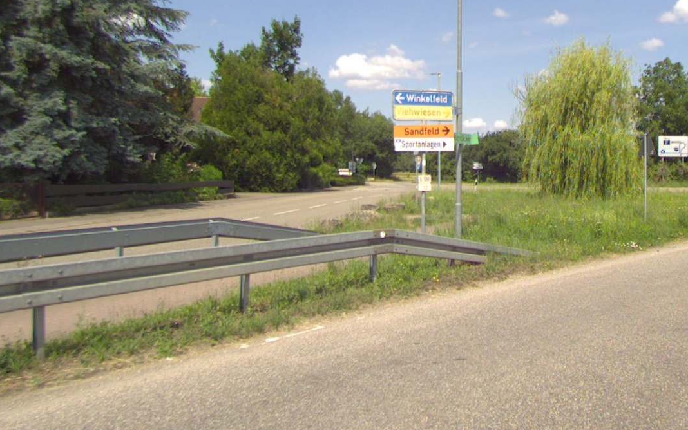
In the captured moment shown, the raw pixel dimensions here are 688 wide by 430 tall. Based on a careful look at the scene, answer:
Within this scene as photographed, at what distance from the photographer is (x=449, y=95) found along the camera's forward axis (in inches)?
401

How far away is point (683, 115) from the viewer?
7236cm

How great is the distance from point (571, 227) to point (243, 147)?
3248 centimetres

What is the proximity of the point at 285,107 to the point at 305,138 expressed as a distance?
2.52 metres

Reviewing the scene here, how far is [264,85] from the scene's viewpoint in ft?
148

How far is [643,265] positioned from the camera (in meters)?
10.2

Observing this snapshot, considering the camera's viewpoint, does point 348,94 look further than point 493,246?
Yes

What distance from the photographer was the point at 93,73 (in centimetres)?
2235

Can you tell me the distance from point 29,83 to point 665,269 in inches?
771

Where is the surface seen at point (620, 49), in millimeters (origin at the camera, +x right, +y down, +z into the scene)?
(16456, -9480, 35739)

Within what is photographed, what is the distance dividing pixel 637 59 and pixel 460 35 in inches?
1124

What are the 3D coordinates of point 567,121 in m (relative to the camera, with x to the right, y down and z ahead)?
(12.95, -5.19, 35.53)

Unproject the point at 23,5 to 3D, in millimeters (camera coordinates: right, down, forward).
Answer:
(-10127, -6513, 21803)

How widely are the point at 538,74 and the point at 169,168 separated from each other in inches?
858

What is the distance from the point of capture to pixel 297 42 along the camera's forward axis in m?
62.1

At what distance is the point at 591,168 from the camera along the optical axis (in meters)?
33.9

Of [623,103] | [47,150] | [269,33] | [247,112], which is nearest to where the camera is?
[47,150]

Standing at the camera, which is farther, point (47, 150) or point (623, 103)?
point (623, 103)

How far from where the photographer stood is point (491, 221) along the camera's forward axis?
45.5ft

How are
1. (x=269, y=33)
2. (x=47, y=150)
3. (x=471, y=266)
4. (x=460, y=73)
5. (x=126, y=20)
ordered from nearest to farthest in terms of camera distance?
1. (x=471, y=266)
2. (x=460, y=73)
3. (x=47, y=150)
4. (x=126, y=20)
5. (x=269, y=33)

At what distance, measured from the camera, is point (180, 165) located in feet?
119

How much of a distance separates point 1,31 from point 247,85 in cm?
2409

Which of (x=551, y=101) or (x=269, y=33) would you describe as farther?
(x=269, y=33)
